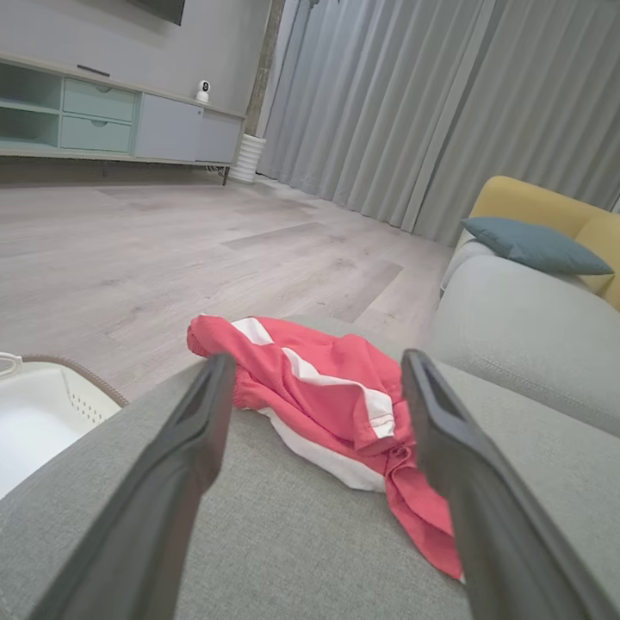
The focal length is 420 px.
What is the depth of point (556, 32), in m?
3.033
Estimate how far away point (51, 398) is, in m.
0.640
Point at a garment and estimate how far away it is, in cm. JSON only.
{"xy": [317, 380], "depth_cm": 33.1}
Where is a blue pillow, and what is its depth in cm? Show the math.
Position in the image: (535, 246)
Edges: (462, 222), (613, 272)
Apparent size = √((613 - 462)² + (272 - 222)²) = 159 px
True size ≈ 64.7 cm
Distance = focal length × true size / apparent size = 420 × 64.7 / 159 = 170.9 cm
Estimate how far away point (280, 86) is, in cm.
379.6
